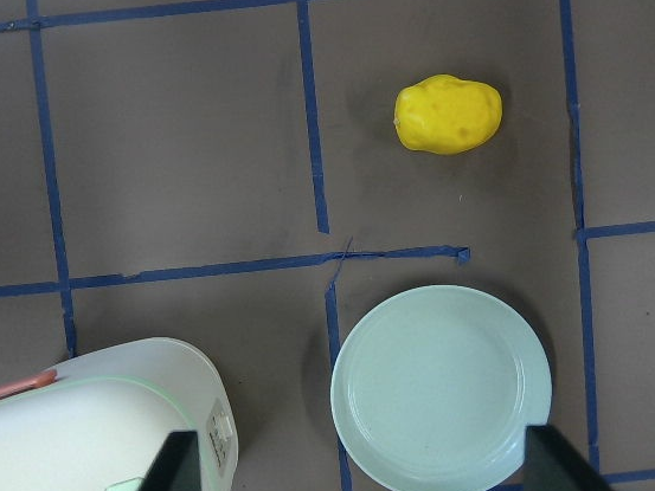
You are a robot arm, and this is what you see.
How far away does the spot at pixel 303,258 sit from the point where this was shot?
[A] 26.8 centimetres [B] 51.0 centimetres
B
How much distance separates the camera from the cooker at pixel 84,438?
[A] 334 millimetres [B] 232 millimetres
A
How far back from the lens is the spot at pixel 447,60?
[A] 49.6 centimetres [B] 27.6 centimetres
A
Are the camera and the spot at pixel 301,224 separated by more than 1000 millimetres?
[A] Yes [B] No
B
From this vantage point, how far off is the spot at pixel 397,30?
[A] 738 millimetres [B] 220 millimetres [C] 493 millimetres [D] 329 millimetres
C
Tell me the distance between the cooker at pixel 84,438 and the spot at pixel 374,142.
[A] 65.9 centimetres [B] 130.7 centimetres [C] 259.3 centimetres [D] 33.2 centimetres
D
